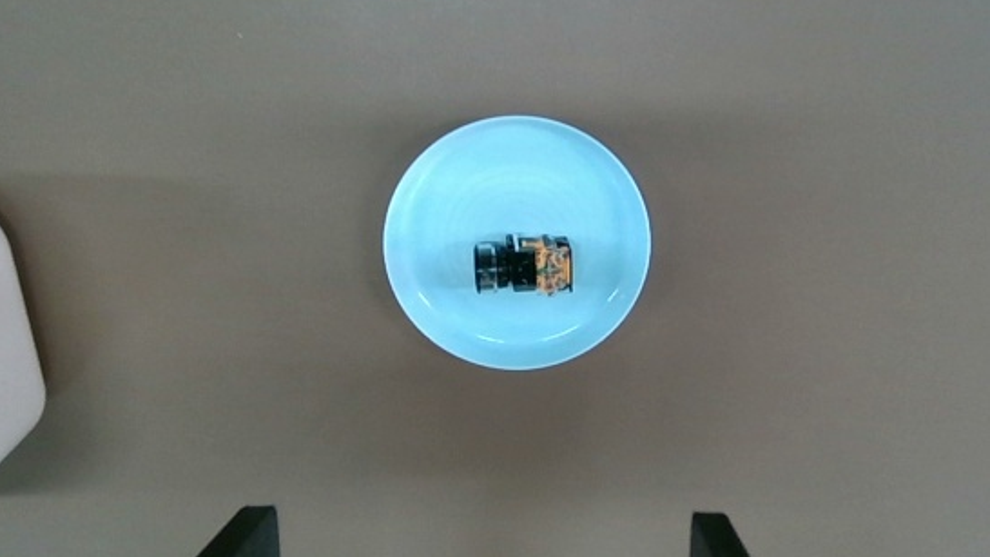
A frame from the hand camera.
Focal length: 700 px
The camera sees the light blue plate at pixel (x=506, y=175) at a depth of 0.487m.
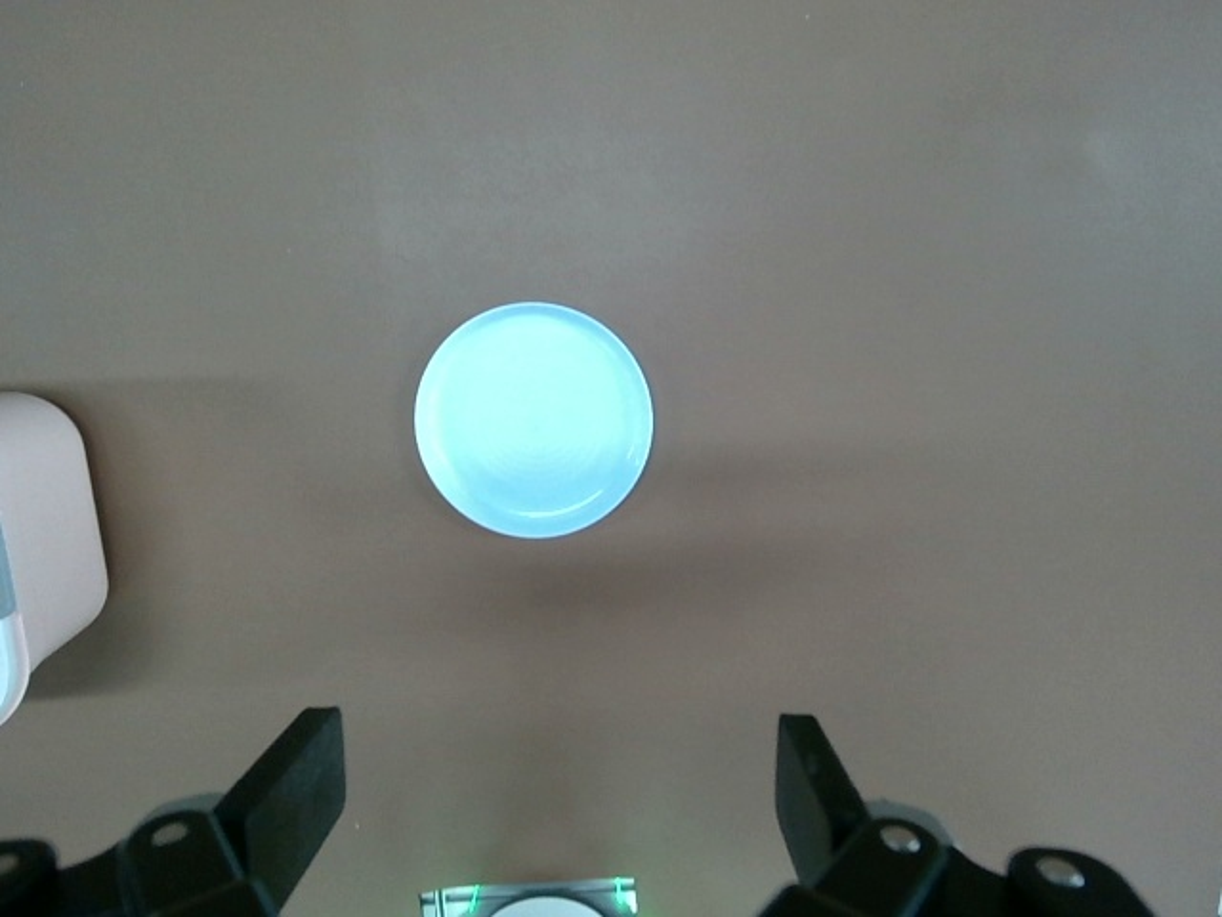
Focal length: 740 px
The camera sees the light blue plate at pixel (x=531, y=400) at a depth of 0.589m.
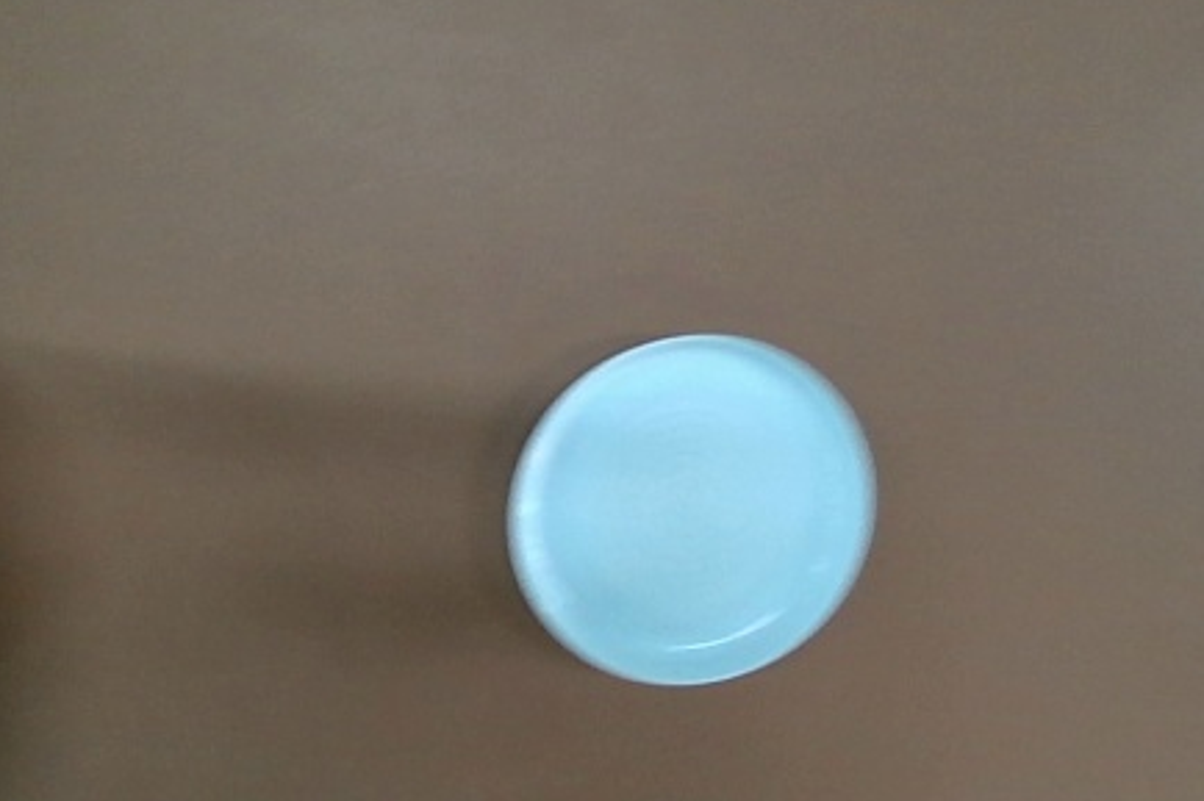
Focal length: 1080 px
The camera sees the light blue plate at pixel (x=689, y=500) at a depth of 0.563m.
